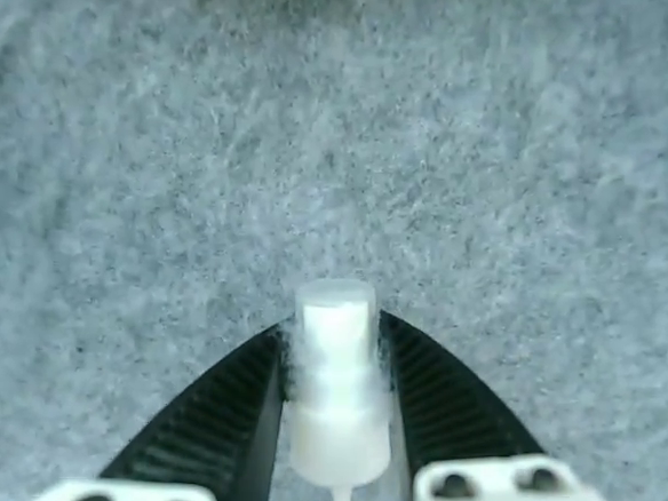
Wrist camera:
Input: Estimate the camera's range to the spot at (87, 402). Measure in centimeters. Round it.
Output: 15 cm
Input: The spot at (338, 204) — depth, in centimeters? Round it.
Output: 13 cm
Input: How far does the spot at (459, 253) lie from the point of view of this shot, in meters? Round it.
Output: 0.13 m
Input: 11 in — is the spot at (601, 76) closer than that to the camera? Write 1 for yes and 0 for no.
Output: 1
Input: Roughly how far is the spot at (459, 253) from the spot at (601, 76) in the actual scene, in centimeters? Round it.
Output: 5 cm
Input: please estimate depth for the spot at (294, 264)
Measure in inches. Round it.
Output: 5 in
